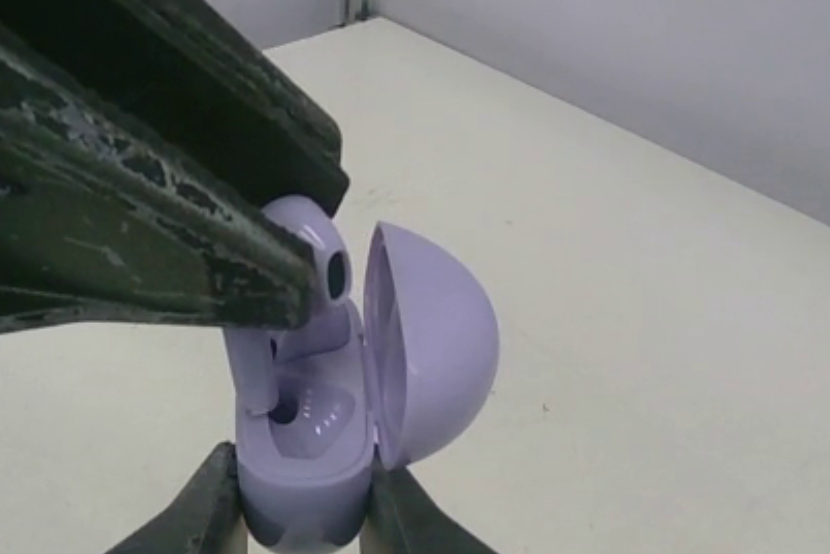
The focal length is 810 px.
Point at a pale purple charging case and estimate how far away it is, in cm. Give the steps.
Location: (337, 391)
Edge pixels: (227, 352), (462, 432)
Size in the image = √((462 − 227)² + (432 − 352)²) = 248 px
True size ≈ 3.7 cm
Depth = focal length × true size / size in the image = 810 × 3.7 / 248 = 12.1 cm
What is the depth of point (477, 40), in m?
0.77
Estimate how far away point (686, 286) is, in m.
0.50
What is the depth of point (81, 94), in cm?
7.6
